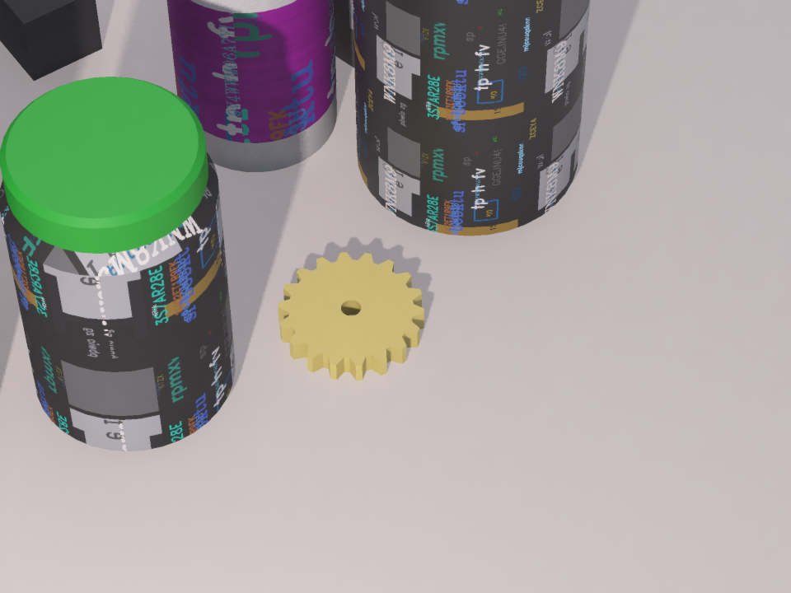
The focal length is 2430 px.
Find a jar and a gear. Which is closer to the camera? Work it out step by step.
Jar: at (119, 262), depth ~ 69.5 cm
Gear: at (351, 315), depth ~ 79.4 cm
Depths: 69.5 < 79.4
Answer: jar
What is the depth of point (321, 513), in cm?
75.5
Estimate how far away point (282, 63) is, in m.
0.806
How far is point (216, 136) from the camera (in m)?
0.835
